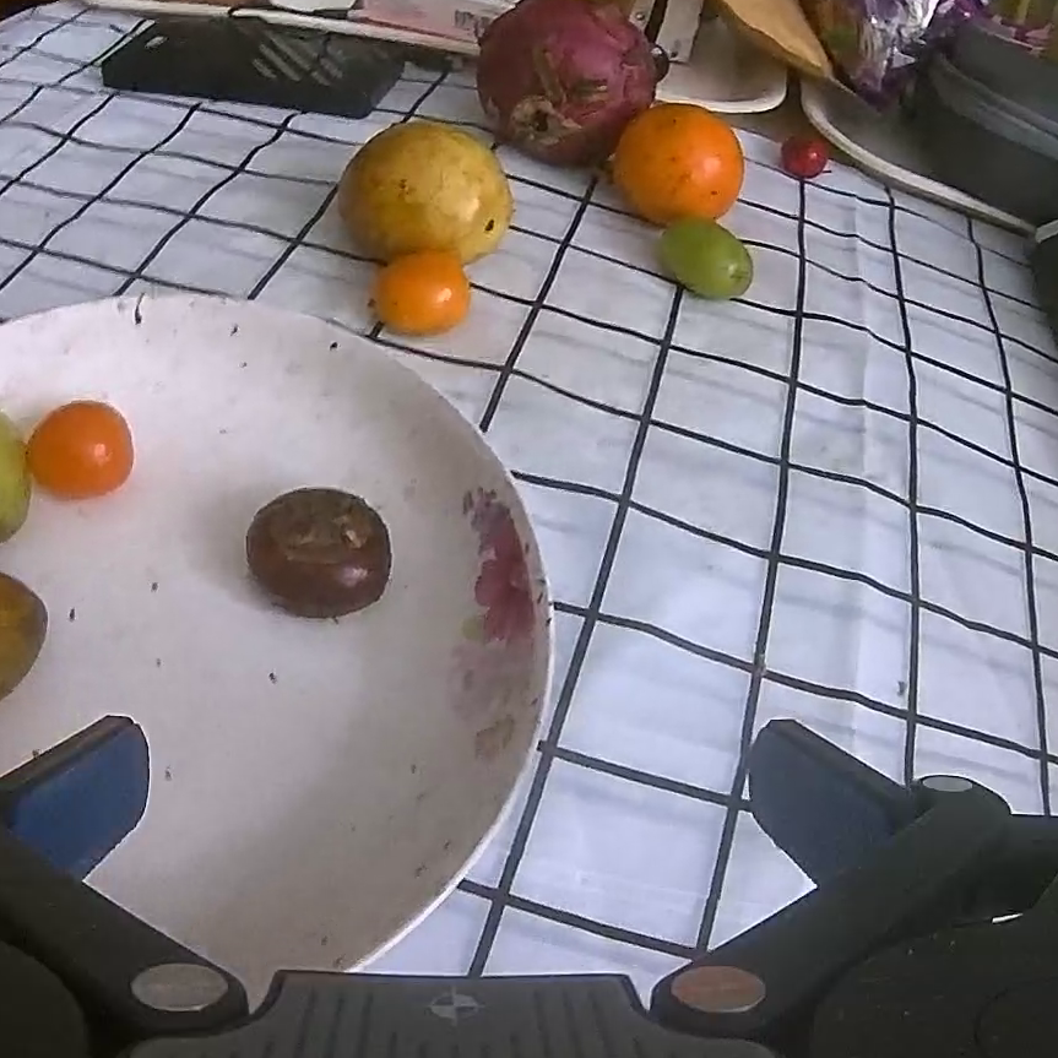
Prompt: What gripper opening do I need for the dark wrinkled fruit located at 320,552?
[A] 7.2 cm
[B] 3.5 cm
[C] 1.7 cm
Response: [B]

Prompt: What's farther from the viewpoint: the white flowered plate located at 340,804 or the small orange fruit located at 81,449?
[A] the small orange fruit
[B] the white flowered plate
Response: [A]

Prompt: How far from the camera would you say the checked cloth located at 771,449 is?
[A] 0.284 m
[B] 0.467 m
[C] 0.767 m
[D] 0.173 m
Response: [A]

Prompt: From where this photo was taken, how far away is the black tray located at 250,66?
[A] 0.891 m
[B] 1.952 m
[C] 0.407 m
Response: [C]

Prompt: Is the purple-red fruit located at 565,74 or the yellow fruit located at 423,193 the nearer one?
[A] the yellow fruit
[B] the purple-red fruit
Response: [A]

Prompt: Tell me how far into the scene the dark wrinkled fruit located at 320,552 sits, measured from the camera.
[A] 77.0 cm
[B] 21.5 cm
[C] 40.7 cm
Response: [B]

